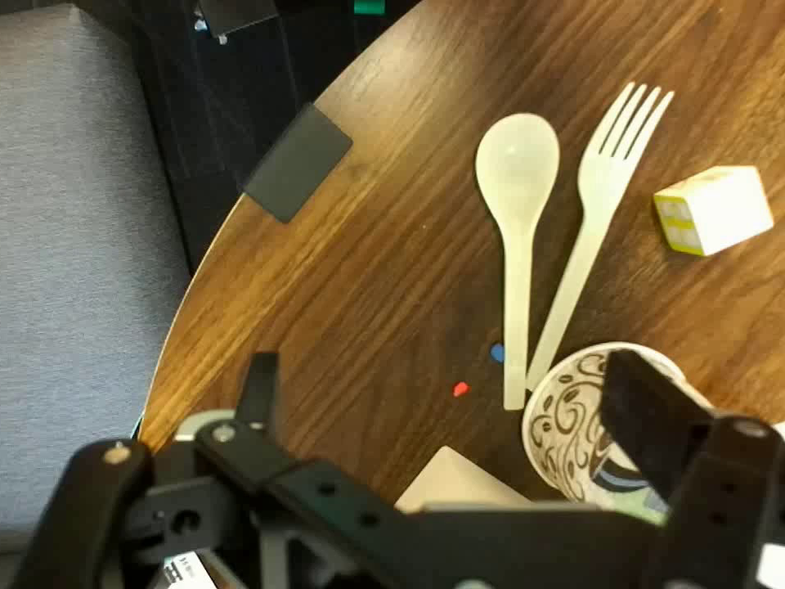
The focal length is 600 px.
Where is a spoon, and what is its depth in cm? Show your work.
Location: (518, 152)
Edges: (517, 114), (517, 409)
Size in the image = 409 - 114 = 295 px
Actual size ~ 14.7 cm
Depth = focal length * actual size / size in the image = 600 * 14.7 / 295 = 29.9 cm
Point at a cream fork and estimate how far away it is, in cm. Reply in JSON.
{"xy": [616, 146], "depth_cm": 27.5}
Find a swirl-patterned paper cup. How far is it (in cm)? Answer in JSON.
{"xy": [580, 463], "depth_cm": 26.5}
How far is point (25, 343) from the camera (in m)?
0.949
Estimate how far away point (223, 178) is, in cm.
129.0
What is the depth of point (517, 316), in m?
0.294
